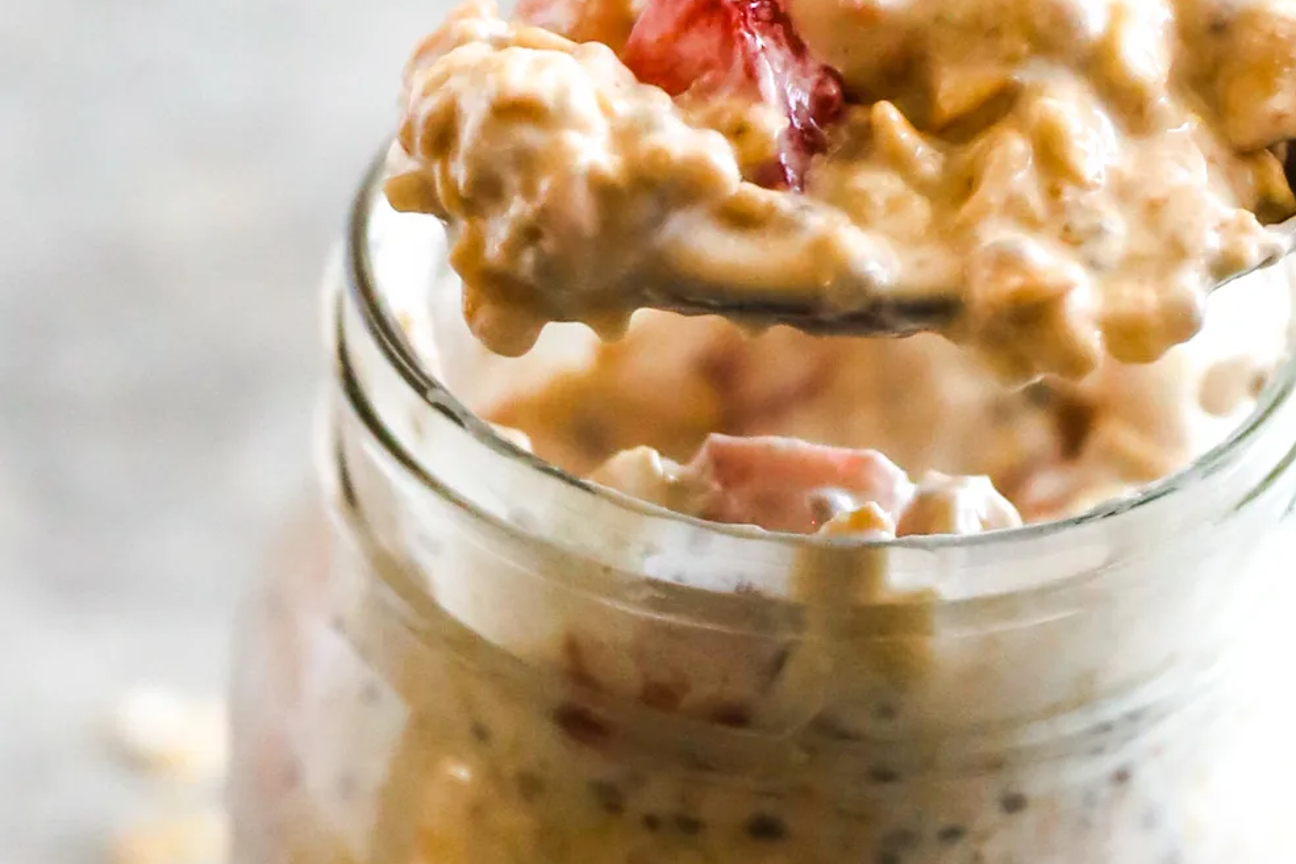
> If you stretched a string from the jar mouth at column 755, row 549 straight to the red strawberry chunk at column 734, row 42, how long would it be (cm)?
Roughly 3.7 cm
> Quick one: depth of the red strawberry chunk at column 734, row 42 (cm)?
Roughly 30.8 cm
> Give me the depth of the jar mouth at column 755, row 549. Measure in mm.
Roughly 312 mm
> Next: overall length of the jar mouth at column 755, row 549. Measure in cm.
Roughly 6.8 cm
